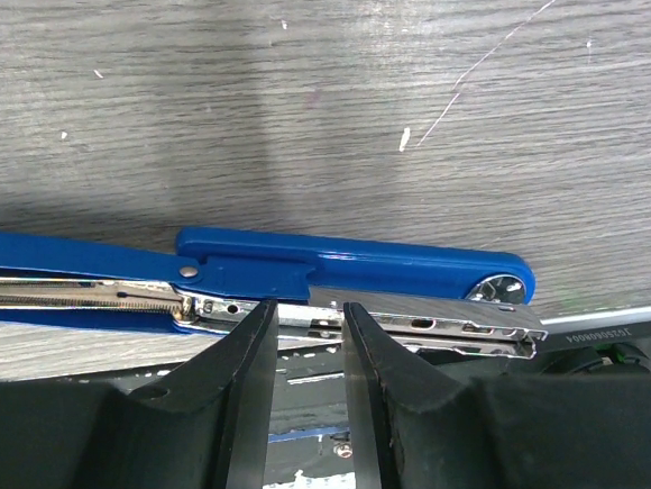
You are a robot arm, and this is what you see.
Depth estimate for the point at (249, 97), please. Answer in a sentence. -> It's about 5.5 inches away.
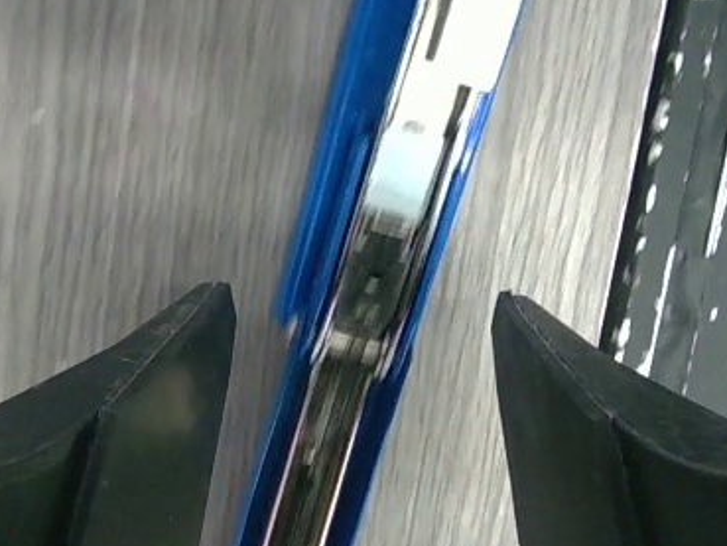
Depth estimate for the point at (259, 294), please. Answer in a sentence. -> It's about 7.0 inches away.
